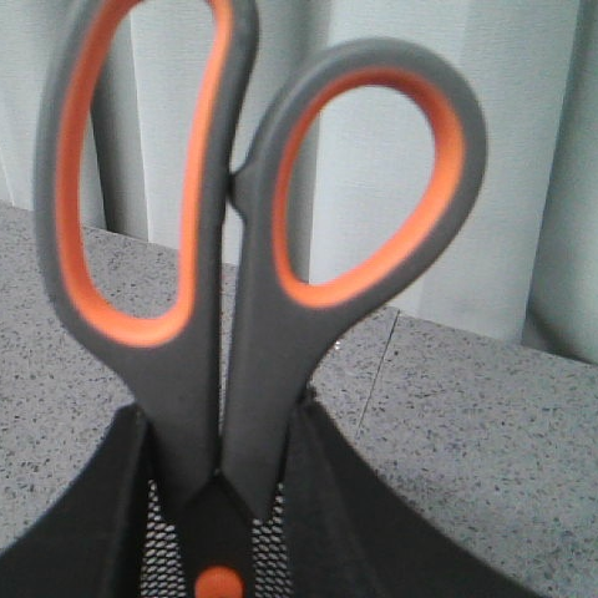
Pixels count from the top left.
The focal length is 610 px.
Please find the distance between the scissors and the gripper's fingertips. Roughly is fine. 3cm.
